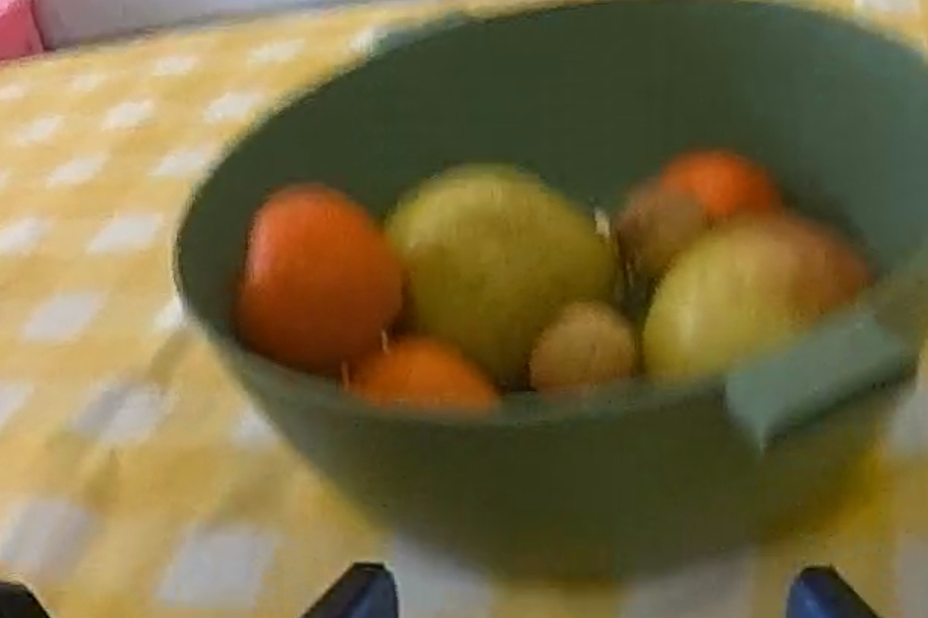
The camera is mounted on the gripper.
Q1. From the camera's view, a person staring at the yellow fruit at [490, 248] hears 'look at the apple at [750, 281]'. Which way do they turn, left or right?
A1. right

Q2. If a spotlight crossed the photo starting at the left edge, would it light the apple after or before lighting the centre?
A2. after

